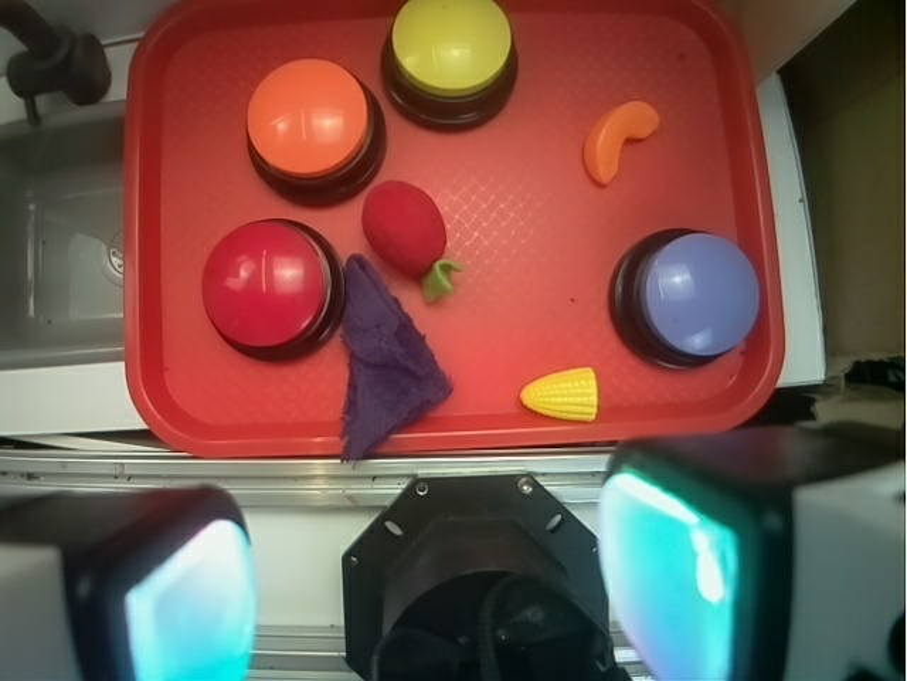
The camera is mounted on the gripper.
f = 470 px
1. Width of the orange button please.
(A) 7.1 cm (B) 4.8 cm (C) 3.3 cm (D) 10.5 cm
(A) 7.1 cm
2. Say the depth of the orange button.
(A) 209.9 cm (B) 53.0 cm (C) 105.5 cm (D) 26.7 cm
(D) 26.7 cm
